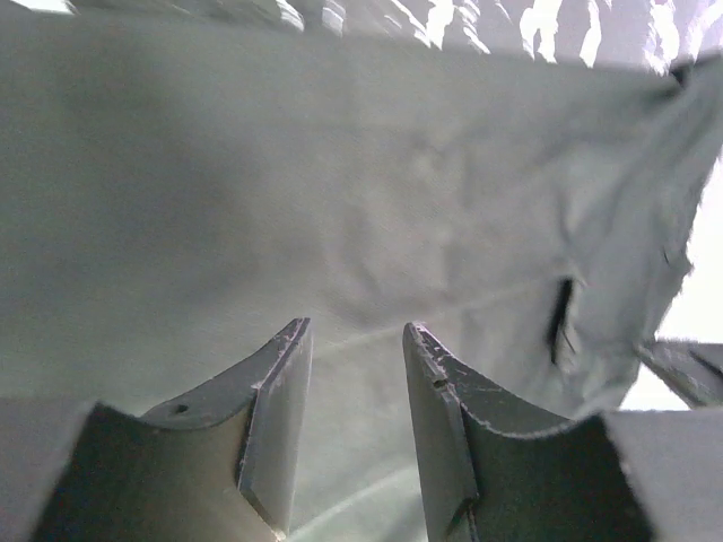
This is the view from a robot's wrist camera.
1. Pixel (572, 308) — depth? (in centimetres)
approximately 32.2 centimetres
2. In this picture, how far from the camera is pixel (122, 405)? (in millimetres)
approximately 154 millimetres
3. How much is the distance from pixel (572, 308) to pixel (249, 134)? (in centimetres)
approximately 26.9 centimetres
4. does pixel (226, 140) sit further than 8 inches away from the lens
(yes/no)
no
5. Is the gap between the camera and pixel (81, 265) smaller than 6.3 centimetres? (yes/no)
no
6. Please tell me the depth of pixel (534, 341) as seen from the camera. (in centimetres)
approximately 31.1 centimetres
